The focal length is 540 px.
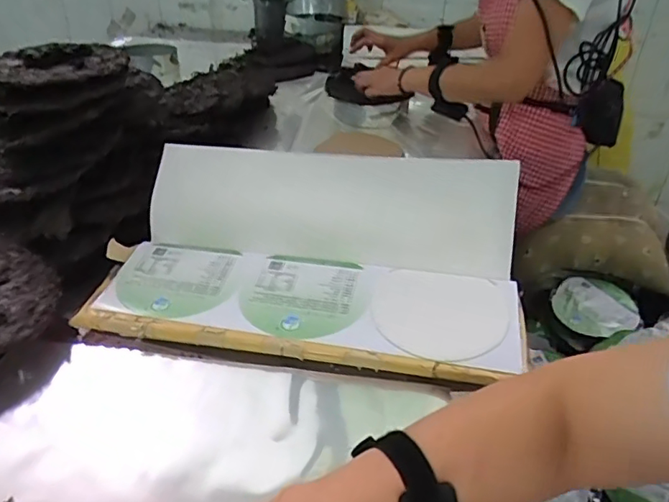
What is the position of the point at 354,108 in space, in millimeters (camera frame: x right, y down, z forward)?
(46, -328, 1237)

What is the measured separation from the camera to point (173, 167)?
77.1cm

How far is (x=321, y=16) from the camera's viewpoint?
6.828 ft

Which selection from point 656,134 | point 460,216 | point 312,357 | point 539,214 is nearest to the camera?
point 312,357

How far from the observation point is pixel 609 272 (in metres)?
1.14

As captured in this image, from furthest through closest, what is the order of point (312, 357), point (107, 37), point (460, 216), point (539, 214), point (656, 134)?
point (107, 37) → point (656, 134) → point (539, 214) → point (460, 216) → point (312, 357)

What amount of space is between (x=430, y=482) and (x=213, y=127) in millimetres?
926

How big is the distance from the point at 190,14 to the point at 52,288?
7.001ft

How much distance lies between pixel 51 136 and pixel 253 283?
32.5 cm

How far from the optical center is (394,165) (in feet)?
2.40

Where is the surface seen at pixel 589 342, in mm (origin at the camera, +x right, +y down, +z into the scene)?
(490, 176, 1042)

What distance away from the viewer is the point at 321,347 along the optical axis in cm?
58.6

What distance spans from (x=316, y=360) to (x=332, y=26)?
1.70 meters

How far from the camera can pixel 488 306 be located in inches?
27.37

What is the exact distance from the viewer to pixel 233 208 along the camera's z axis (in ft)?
2.51

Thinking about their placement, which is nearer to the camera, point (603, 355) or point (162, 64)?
point (603, 355)

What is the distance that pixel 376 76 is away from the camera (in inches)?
46.93

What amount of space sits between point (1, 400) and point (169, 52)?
4.457 feet

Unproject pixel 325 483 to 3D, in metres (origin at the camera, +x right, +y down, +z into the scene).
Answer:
(-0.005, 0.145, 0.336)

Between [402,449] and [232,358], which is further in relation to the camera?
[232,358]

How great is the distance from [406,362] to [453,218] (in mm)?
248

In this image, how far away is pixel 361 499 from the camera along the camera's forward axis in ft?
1.05

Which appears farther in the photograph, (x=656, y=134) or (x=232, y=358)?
(x=656, y=134)
